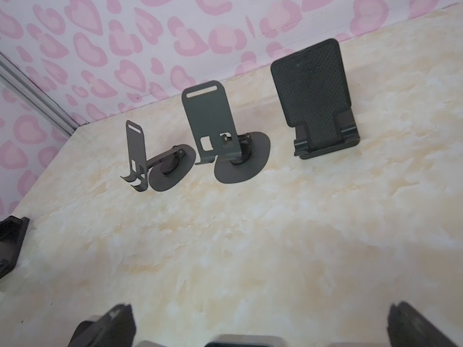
**Question:** What's the actual width across the empty stands at <316, 95>?
**Answer:** 6.8 cm

**Question:** Camera distance of the empty stands at <316, 95>?
**Answer:** 26.9 cm

**Question:** How much length does the empty stands at <316, 95> have?
**Answer:** 10.5 cm

